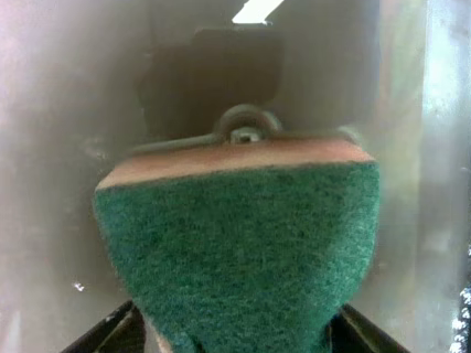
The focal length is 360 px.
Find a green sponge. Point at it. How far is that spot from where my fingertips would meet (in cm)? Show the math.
Where the fingertips would meet: at (234, 320), depth ≈ 9.5 cm
Green sponge: at (239, 245), depth ≈ 6.9 cm
Ahead = object depth - fingertip depth = 6.9 - 9.5 = -2.6 cm
Right of the fingertips ≈ 0.1 cm
Down from the fingertips ≈ -2.4 cm
Straight-line distance = √(ahead² + right² + down²) = √((-2.6)² + 0.1² + (-2.4)²) = 3.5 cm
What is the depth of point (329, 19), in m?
0.08
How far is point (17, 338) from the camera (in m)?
0.10
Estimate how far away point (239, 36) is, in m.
0.08
